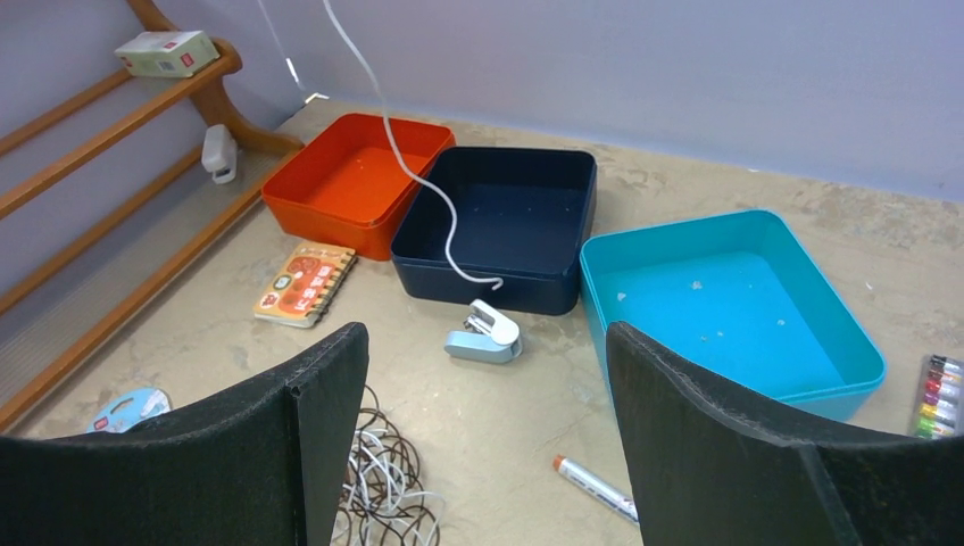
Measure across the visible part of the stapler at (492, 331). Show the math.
Actual span ≈ 4.8 cm
Edge pixels: (474, 359), (503, 315)
Apparent span = √((503 − 474)² + (359 − 315)²) = 53 px
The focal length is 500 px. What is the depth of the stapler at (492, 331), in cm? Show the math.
Depth = focal length × actual span / apparent span = 500 × 4.8 / 53 = 45.3 cm
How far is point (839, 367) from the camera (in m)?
0.392
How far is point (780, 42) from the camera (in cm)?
47.7
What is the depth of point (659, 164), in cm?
60.0
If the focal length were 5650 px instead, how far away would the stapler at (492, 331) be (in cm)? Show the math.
Depth = focal length × actual span / apparent span = 5650 × 4.8 / 53 = 511.7 cm
